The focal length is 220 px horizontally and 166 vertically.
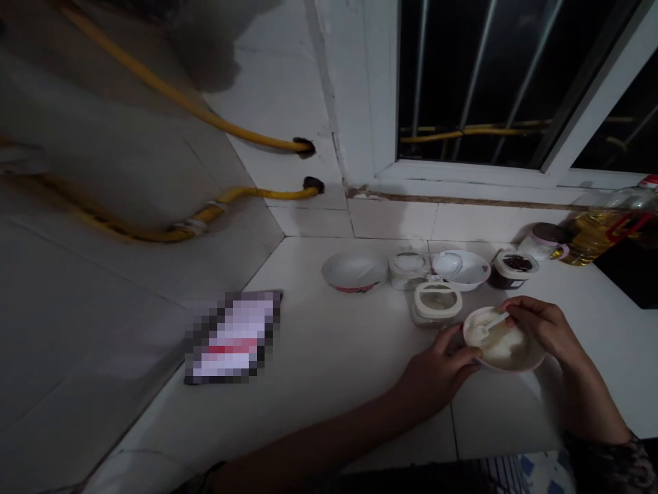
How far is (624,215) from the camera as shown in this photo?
24.0 centimetres

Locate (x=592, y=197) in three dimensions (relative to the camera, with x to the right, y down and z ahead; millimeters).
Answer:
(563, -155, 296)

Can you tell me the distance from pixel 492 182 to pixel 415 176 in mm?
171

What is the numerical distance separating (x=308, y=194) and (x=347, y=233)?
0.152 meters

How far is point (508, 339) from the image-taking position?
9.66 inches

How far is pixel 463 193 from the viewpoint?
16.21 inches

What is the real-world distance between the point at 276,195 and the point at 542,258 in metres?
0.633

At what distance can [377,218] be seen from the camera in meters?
0.513

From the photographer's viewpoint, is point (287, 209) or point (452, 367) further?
point (287, 209)

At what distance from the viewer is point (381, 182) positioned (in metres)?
0.459

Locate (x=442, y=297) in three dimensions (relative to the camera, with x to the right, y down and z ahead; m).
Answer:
(0.203, 0.130, 0.369)

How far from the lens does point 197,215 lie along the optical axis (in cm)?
40.8

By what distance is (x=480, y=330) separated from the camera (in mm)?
270

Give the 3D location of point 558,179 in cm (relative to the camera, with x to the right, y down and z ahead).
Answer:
(47.6, -20.6, 32.1)

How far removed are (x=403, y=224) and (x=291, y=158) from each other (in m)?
0.270

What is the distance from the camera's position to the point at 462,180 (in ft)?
1.300

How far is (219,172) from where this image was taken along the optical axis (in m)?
0.444

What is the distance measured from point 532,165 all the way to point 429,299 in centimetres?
46.4

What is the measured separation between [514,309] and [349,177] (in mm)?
446

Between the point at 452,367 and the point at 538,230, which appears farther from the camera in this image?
the point at 538,230
